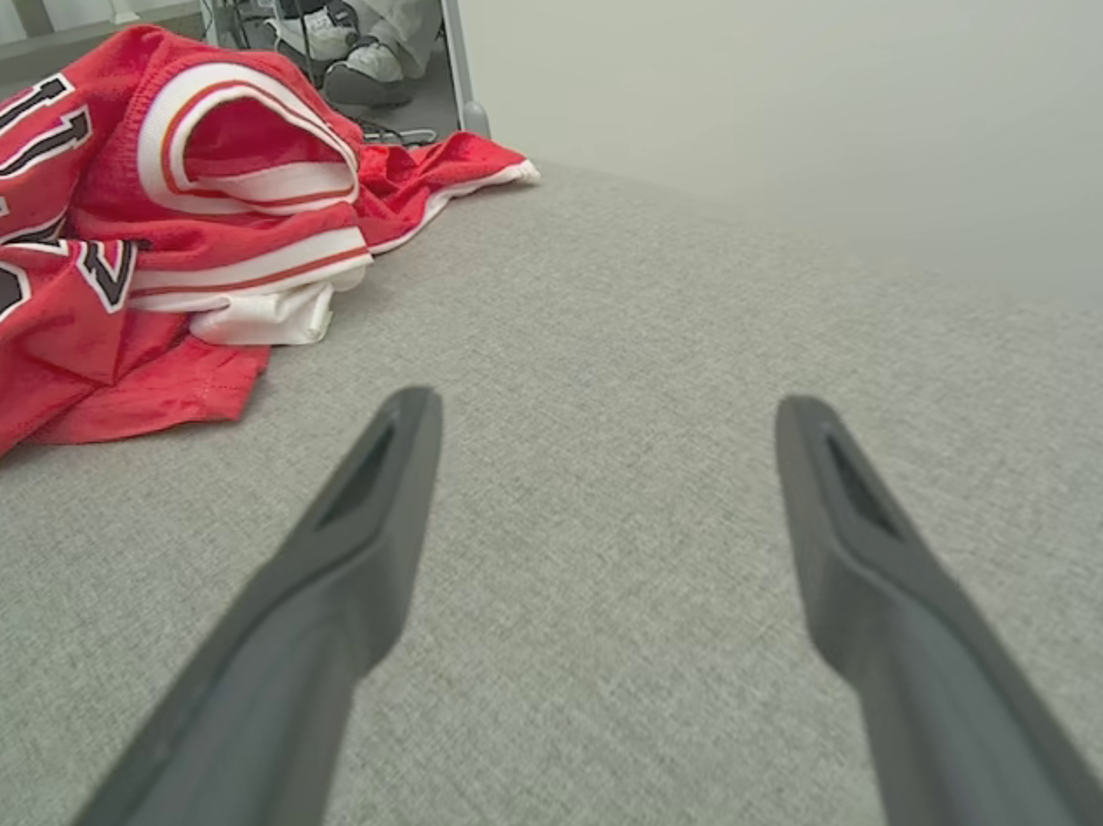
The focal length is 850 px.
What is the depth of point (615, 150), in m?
0.925
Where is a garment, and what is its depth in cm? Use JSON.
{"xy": [115, 237], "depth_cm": 31.2}
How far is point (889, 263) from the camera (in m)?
0.409
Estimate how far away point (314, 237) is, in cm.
34.2
